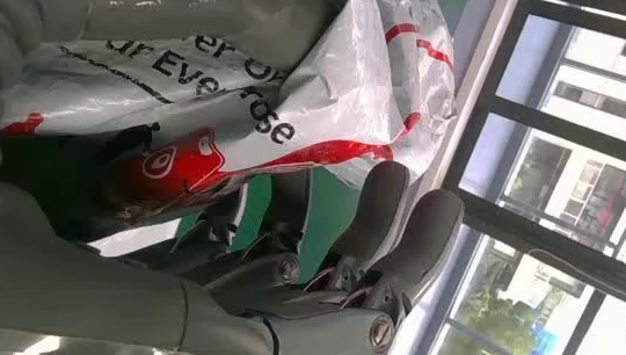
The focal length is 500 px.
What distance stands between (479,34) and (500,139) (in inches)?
25.96

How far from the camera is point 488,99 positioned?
3.116m

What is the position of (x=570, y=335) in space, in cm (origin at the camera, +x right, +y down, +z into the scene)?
(148.0, 90.8, 274.4)

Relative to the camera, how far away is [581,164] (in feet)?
9.097

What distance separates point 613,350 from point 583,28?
1845mm

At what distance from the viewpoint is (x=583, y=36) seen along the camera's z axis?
2827 mm

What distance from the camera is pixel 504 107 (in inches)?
120.21

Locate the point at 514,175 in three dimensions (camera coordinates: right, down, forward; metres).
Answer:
(1.242, -0.011, 2.999)

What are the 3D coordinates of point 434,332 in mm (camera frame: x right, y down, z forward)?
(812, 1033, 3266)

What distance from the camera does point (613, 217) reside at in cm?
264.7

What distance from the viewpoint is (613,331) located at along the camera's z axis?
102.98 inches

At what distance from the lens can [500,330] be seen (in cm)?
299.7

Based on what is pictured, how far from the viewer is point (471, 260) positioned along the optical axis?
314.7cm

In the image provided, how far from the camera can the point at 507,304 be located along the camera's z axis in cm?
298.2
